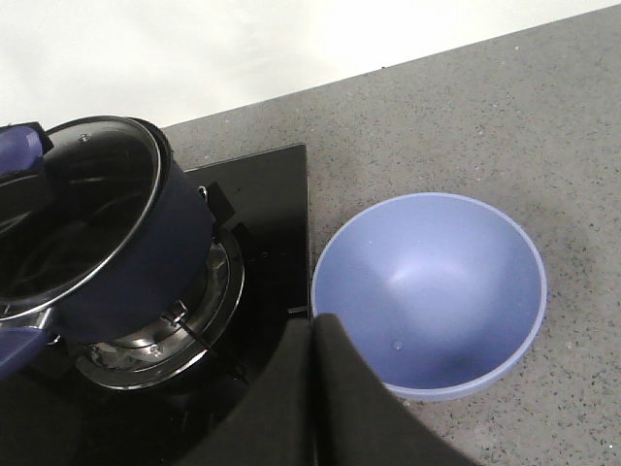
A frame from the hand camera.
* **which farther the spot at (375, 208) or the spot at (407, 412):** the spot at (375, 208)
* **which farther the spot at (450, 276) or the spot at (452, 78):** the spot at (452, 78)
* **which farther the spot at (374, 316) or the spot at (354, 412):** the spot at (374, 316)
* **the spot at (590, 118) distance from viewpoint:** 0.450 metres
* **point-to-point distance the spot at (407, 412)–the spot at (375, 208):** 0.292 metres
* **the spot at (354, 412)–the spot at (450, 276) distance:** 0.309 metres
